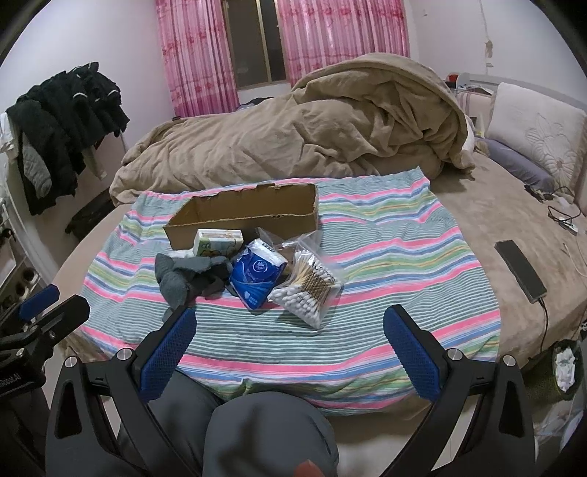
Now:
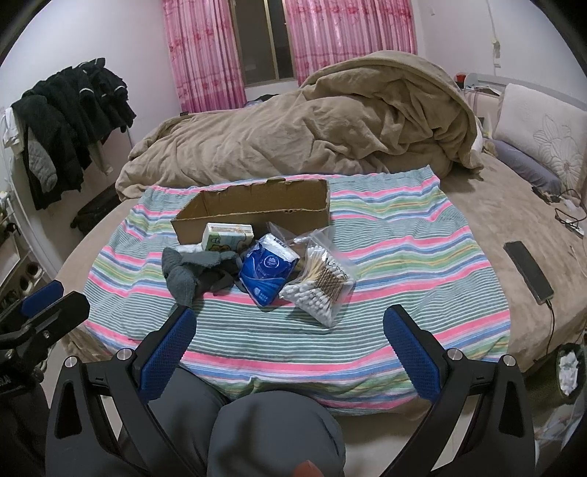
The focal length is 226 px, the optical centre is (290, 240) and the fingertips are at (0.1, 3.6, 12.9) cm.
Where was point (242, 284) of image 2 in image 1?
[233, 288]
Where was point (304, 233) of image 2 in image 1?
[292, 237]
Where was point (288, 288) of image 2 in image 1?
[276, 292]
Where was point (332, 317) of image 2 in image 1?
[320, 319]
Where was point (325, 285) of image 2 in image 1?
[312, 288]
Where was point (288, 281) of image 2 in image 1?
[277, 285]
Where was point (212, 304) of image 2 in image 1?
[204, 308]
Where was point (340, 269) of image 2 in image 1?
[327, 272]
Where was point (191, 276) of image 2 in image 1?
[183, 281]
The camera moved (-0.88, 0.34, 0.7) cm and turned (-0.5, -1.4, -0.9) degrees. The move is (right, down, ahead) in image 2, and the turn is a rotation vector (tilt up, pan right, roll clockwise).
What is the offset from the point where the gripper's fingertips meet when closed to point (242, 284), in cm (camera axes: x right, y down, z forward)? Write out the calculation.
In image 1: (233, 288)
Lens distortion: small
Corrected for the turn = (233, 288) rotated by (0.5, 1.4, 0.9) degrees = (238, 285)
Disparity in x = 238 - 242 = -4 px, too small to triangulate
Estimated depth ≈ 29.7 cm
Right of the camera = (x - centre x) * depth / focal length = (242 - 290) * 29.7 / 226 = -6.3 cm
Down from the camera = (y - centre y) * depth / focal length = (284 - 240) * 29.7 / 226 = 5.8 cm
Offset = (right, down, depth) - fingertips = (-6.3, 5.8, 29.7) - (0.1, 3.6, 12.9) = (-6.4, 2.2, 16.8) cm
Would closing now pinch that exact spot? no
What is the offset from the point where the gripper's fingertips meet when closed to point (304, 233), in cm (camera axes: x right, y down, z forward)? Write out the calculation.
In image 1: (292, 237)
Lens distortion: small
Corrected for the turn = (292, 237) rotated by (0.5, 1.4, 0.9) degrees = (298, 235)
Disparity in x = 298 - 304 = -6 px, too small to triangulate
Estimated depth ≈ 31.9 cm
Right of the camera = (x - centre x) * depth / focal length = (304 - 290) * 31.9 / 226 = 2.0 cm
Down from the camera = (y - centre y) * depth / focal length = (233 - 240) * 31.9 / 226 = -1.0 cm
Offset = (right, down, depth) - fingertips = (2.0, -1.0, 31.9) - (0.1, 3.6, 12.9) = (1.9, -4.6, 19.0) cm
Would closing now pinch that exact spot? no
